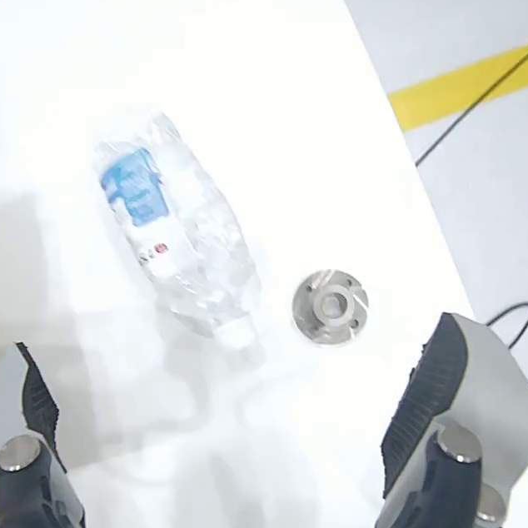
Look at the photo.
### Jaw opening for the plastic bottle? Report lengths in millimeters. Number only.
77

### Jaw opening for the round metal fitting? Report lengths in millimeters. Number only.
57

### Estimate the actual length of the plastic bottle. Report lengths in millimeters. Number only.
218

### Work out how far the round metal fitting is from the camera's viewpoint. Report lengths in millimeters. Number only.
309

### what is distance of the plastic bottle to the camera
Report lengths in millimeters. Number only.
275

